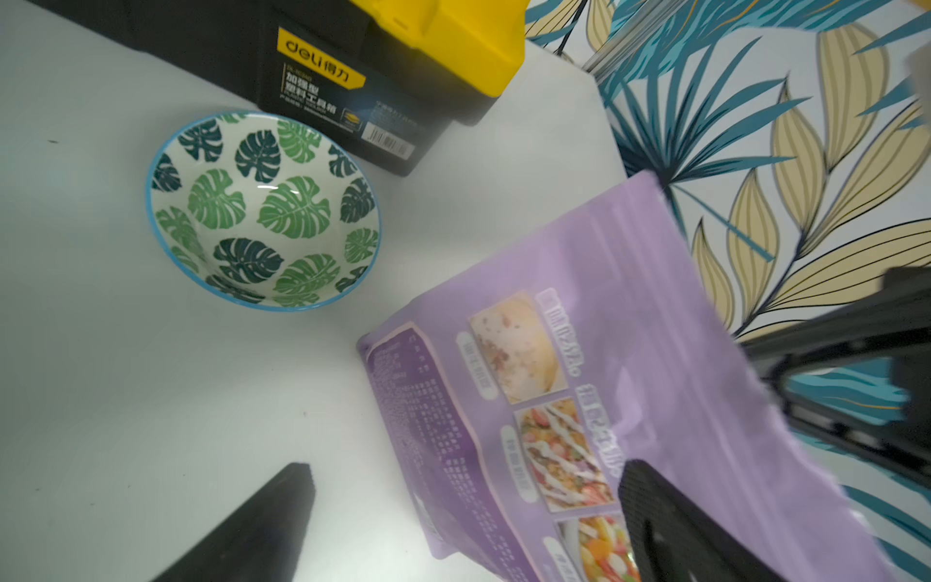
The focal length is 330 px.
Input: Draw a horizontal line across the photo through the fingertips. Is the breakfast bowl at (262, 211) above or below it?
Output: In the photo, the breakfast bowl at (262, 211) is above the fingertips.
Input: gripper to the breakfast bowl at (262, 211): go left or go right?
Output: Left, as far as I can tell.
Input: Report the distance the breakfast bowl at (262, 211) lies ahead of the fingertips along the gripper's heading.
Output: The breakfast bowl at (262, 211): 170 millimetres.
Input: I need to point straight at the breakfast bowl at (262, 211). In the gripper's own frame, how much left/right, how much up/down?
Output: It's 145 millimetres left and 30 millimetres up in the gripper's frame.
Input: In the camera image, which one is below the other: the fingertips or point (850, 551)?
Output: Point (850, 551) appears below the fingertips in the camera image.
